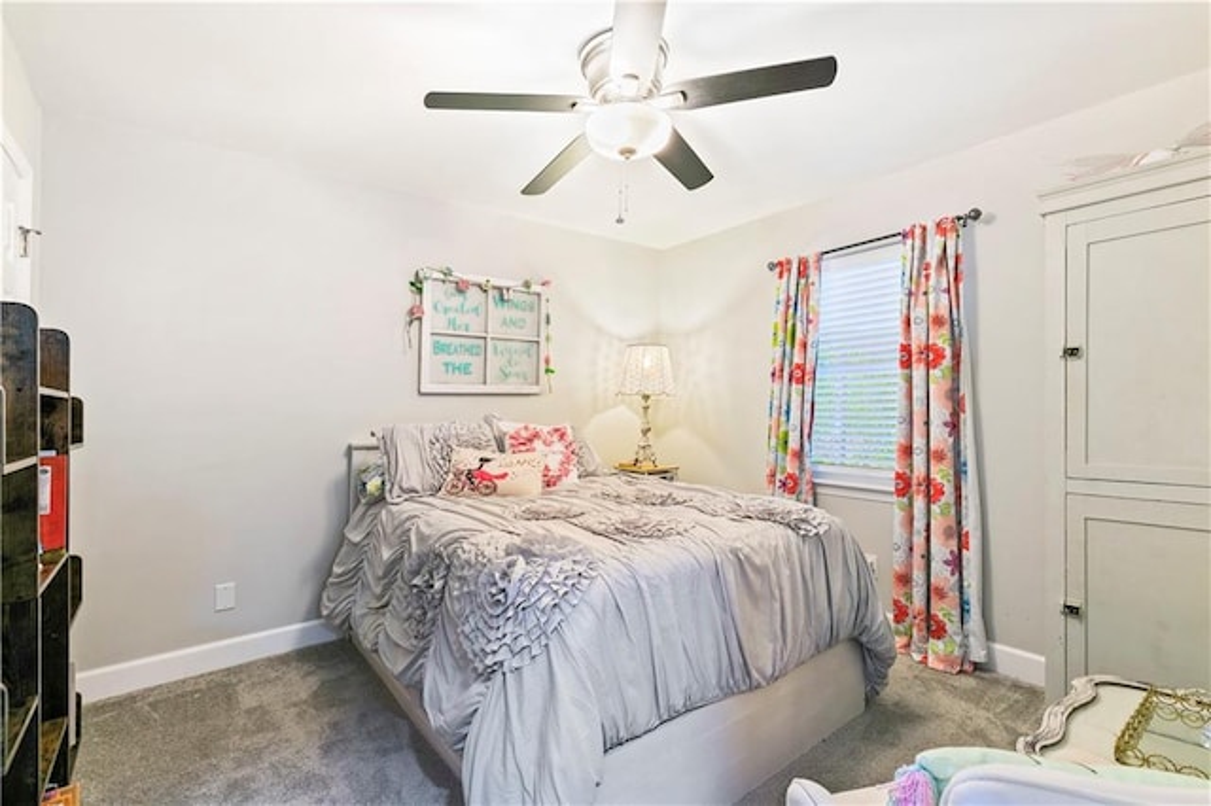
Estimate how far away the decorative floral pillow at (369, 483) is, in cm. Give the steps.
Opposite edges: (371, 464), (371, 502)
Real size ≈ 18.6 cm
Size in pixels = 502 − 464 = 38 px
Focal length ≈ 540 px
Depth = focal length × real size / size in pixels = 540 × 18.6 / 38 = 264.3 cm
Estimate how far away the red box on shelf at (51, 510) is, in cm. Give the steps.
Opposite edges: (53, 455), (53, 551)
Real size ≈ 24.2 cm
Size in pixels = 551 − 455 = 96 px
Depth = focal length × real size / size in pixels = 540 × 24.2 / 96 = 136.1 cm
